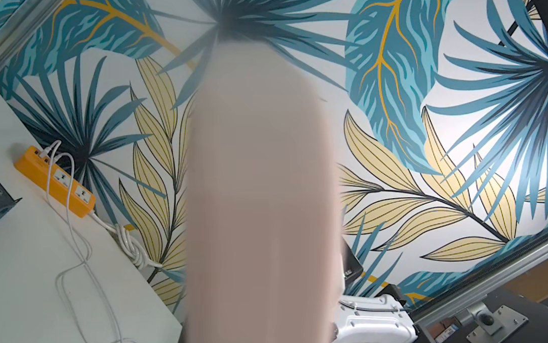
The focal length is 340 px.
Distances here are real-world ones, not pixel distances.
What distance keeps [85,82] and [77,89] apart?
2.2cm

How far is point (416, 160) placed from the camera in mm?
758

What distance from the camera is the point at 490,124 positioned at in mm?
748

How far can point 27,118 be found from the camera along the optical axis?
72.5 centimetres

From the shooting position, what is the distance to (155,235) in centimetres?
77.9

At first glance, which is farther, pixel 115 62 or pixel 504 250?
pixel 504 250

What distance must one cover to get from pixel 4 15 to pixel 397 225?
91.9 cm

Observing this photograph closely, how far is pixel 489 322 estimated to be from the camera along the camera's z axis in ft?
2.612

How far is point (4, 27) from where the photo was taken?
2.173 ft

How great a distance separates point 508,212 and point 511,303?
0.203 meters

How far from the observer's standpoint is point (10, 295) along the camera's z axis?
430mm

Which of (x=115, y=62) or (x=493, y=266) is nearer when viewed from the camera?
(x=115, y=62)

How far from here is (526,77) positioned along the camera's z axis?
0.733m

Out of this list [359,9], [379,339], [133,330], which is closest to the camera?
[379,339]

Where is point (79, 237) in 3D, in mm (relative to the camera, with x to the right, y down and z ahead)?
(-390, 123, 627)

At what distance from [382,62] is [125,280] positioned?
672mm

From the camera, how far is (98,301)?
0.569 m

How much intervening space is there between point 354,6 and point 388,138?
0.252 meters

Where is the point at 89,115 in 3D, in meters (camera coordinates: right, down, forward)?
(-0.414, -0.117, 0.727)

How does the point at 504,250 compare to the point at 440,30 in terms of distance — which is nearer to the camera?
the point at 440,30

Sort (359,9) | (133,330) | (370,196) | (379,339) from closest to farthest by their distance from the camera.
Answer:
(379,339), (133,330), (359,9), (370,196)

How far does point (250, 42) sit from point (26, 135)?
504 millimetres

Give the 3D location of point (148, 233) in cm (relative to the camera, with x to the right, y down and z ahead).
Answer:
(-30.5, 14.2, 77.8)
